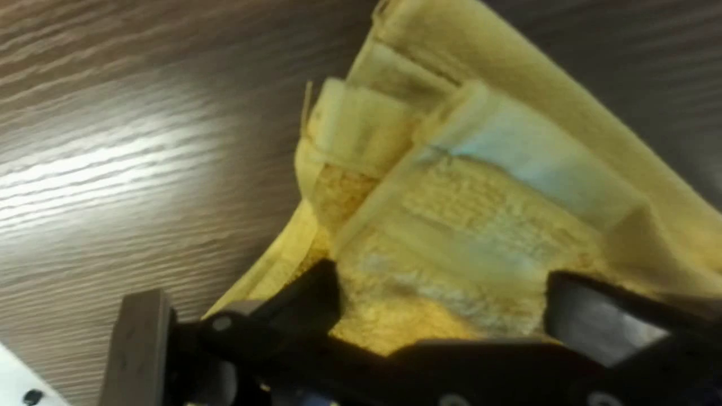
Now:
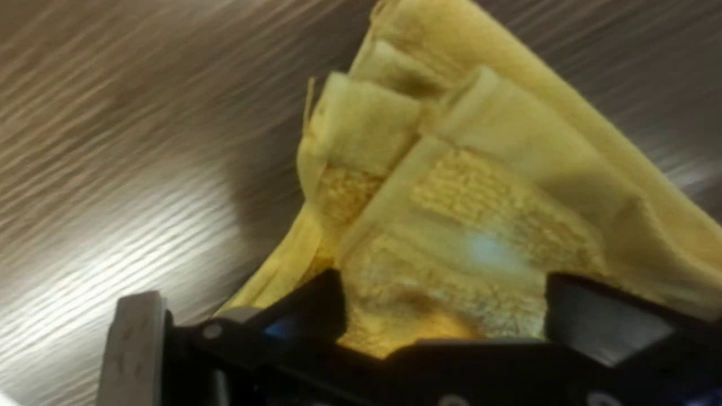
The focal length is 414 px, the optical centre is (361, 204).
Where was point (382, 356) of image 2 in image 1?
on the gripper
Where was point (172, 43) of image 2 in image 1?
[252, 190]
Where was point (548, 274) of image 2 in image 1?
moved
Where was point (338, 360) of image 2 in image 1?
on the gripper
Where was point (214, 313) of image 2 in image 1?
on the gripper
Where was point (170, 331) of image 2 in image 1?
on the gripper
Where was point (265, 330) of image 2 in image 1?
on the gripper
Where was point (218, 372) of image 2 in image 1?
on the gripper
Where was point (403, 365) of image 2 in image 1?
on the gripper
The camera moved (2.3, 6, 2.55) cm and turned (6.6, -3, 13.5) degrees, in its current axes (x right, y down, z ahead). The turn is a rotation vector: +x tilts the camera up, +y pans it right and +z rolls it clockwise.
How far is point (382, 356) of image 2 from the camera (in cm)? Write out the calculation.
In image 1: it moves with the camera, so can't triangulate
Estimated depth ≈ 8.2 cm
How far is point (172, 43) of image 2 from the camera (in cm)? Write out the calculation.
In image 1: (252, 190)
Lens distortion: small
Without the rotation = (252, 190) rotated by (-6.6, 3, -13.5) degrees = (279, 260)
Parallax in y = 260 - 43 = 217 px
Pixels from centre = 260 - 204 = 56 px
Depth = (focal length × move down - pixels from centre × move ahead) / parallax = (414 × 6 - 56 × 2.55) / 217 = (2484 - 142.8) / 217 = 2341.2 / 217 = 10.8 cm
